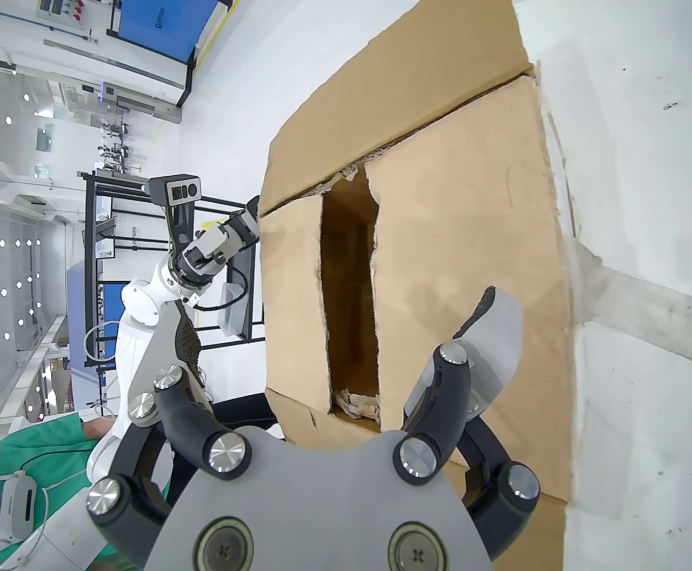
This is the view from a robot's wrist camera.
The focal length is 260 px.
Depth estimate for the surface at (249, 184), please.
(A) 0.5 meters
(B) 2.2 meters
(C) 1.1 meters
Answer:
(B) 2.2 meters
